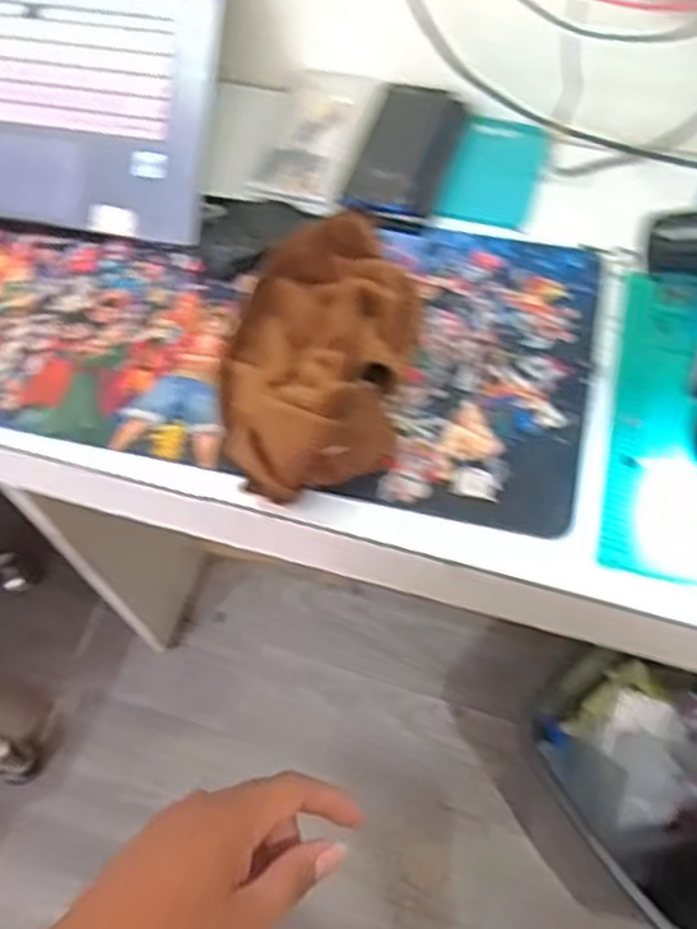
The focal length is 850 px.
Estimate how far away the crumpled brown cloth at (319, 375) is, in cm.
72.5
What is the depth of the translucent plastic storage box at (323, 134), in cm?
85.8
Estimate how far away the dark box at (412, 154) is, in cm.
84.7
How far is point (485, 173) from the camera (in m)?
0.833
